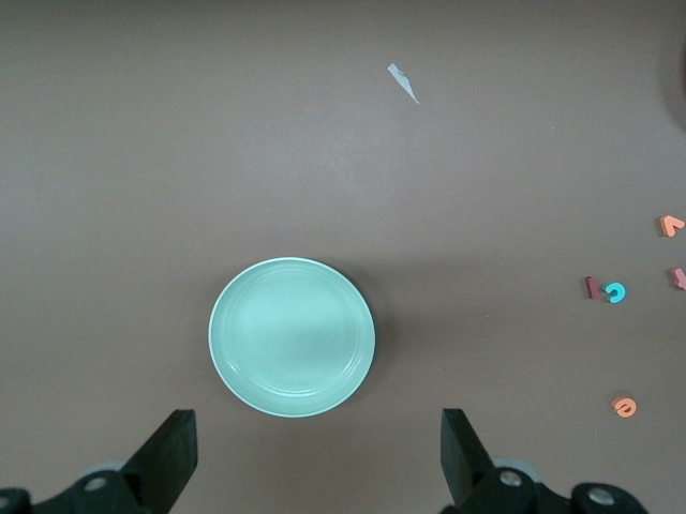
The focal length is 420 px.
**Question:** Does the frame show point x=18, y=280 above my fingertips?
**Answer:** Yep.

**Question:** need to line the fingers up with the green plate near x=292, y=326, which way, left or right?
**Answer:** It's left for the green plate near x=292, y=326.

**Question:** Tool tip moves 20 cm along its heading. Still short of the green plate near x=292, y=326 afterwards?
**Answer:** yep

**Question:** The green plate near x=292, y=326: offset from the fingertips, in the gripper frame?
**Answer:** Move 5.7 cm left, 4.7 cm down and 34.3 cm forward.

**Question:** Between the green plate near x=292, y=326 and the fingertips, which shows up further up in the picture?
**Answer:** The green plate near x=292, y=326 is further up in the picture.

